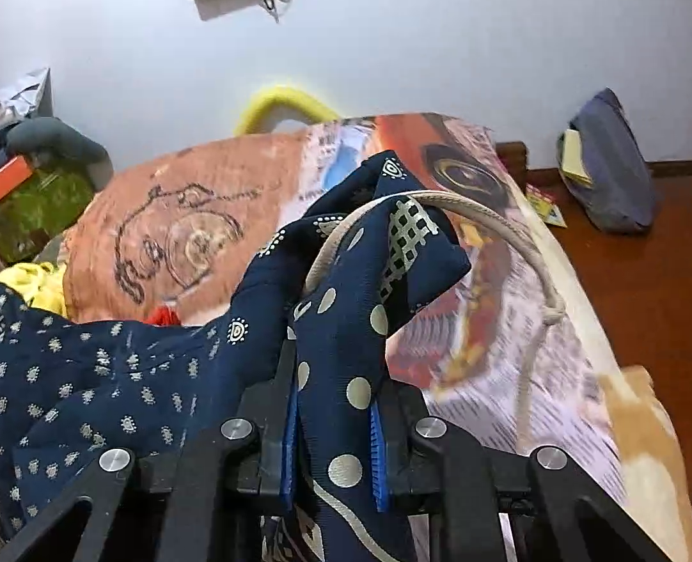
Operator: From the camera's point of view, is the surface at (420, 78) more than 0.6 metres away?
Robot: Yes
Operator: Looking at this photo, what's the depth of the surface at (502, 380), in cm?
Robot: Close to 32.7 centimetres.
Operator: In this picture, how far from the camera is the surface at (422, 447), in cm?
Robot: 7.6 centimetres or so.
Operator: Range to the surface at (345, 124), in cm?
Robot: Roughly 66.8 centimetres.
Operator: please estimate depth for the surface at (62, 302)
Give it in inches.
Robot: 21.8 inches from the camera.
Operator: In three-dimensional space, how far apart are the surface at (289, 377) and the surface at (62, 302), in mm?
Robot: Around 657 millimetres.
